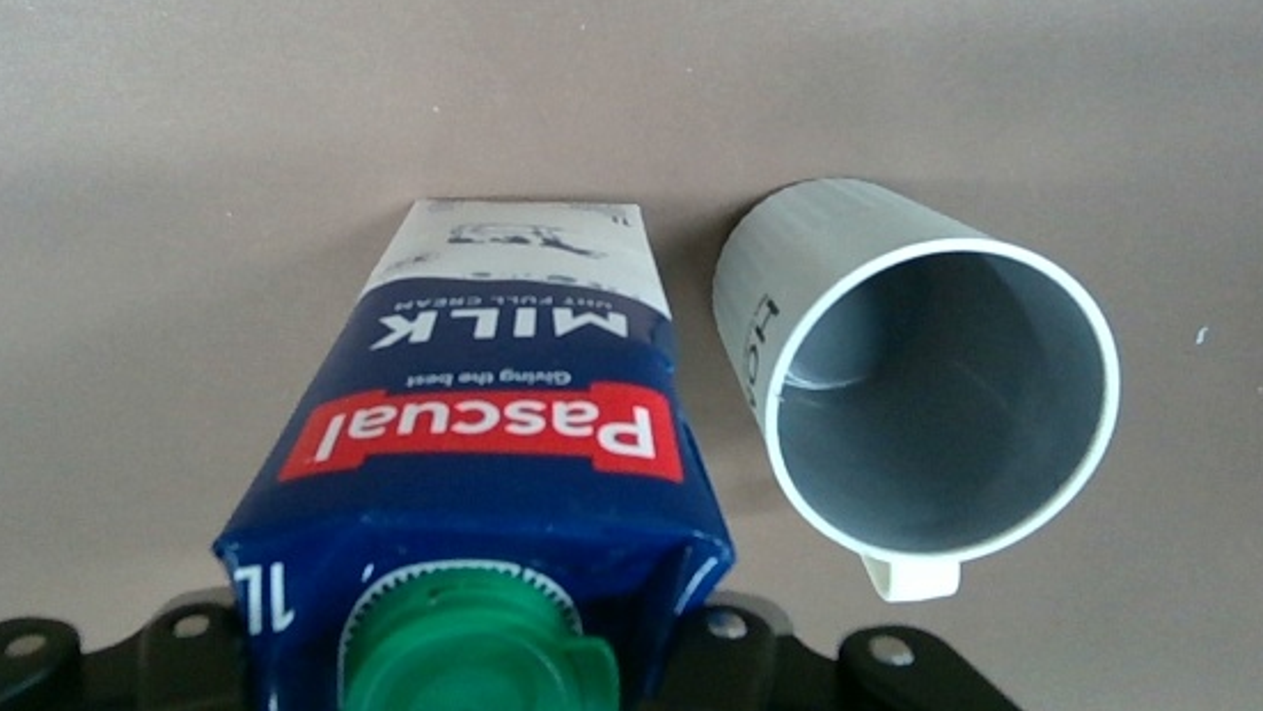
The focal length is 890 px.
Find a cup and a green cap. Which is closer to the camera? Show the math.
Cup: at (931, 388), depth ≈ 27.9 cm
Green cap: at (473, 702), depth ≈ 10.2 cm
Depths: 10.2 < 27.9
Answer: green cap
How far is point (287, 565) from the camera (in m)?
0.110
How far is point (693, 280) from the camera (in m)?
0.300
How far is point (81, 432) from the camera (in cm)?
31.9
